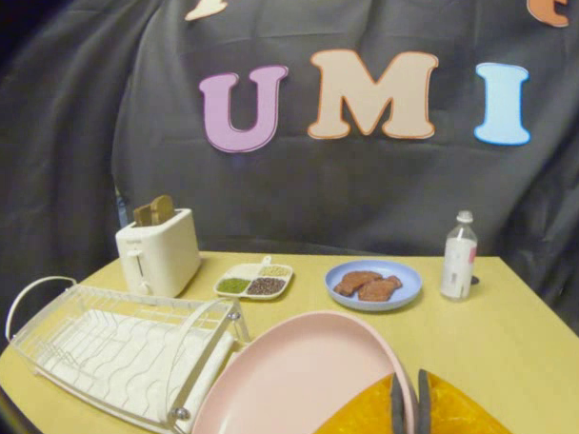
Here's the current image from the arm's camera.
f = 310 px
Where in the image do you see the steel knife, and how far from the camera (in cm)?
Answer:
No steel knife visible
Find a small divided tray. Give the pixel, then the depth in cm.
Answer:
(254, 280), 70.8 cm
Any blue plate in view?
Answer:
Yep
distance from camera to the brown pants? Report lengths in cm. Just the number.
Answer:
Not in this picture
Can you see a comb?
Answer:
Nope
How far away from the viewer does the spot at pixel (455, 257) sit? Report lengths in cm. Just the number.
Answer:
51.9
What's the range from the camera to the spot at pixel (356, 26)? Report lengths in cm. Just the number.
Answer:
77.0
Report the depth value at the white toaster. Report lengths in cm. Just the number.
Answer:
62.3
